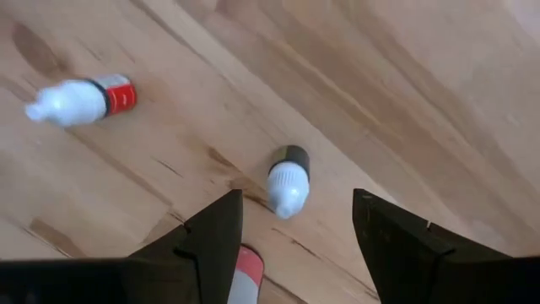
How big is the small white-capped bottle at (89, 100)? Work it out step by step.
Actual span: about 4.6 cm
Edge pixels: (25, 110), (135, 93)
Apparent span = sqrt((135 - 25)^2 + (110 - 93)^2) = 111 px
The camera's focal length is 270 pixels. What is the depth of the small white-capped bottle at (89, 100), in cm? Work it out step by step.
Distance from the camera = focal length * actual span / apparent span = 270 * 4.6 / 111 = 11.2 cm
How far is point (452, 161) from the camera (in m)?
0.13
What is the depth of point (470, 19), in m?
0.11
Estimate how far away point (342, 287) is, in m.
0.17
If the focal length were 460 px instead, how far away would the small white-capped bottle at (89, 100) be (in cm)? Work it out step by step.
Distance from the camera = focal length * actual span / apparent span = 460 * 4.6 / 111 = 19.1 cm
